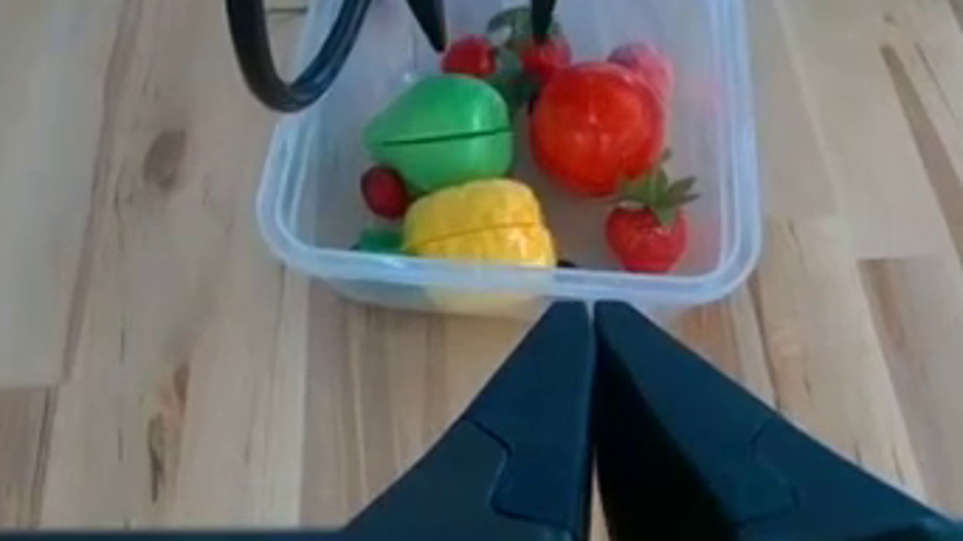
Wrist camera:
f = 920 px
the red tomato at 598,111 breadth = 2 inches.
